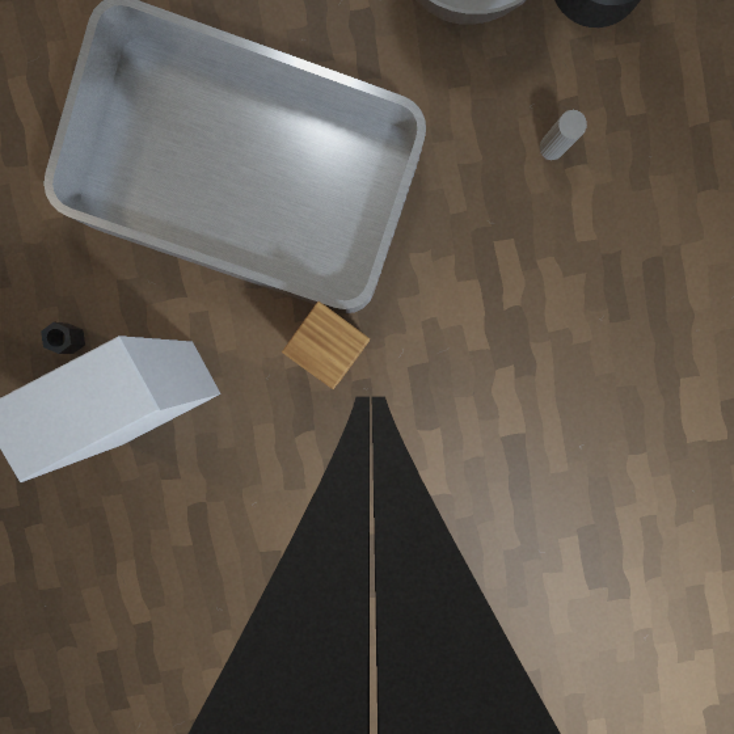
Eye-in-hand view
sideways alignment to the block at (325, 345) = 4 centimetres to the left
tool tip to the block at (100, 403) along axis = 6 centimetres
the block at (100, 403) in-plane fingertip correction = 18 centimetres to the left, 3 centimetres down
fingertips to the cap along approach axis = 18 centimetres
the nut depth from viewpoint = 27 centimetres
